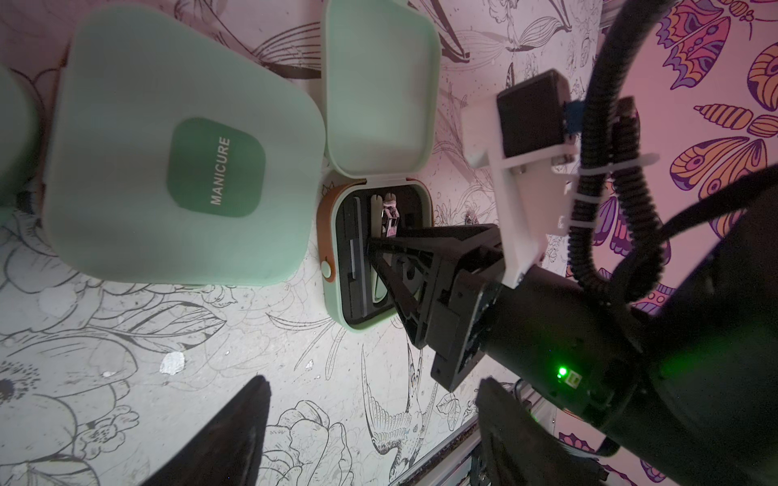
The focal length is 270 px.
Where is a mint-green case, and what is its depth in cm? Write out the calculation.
Position in the image: (187, 146)
Edge pixels: (164, 282), (206, 37)
Span in pixels = √((206 − 164)² + (282 − 37)²) = 249 px
Real span ≈ 10.5 cm
Depth = focal length × real span / span in pixels = 270 × 10.5 / 249 = 11.4 cm
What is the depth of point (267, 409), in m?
0.095
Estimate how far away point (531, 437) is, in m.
0.066
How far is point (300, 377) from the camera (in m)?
0.204
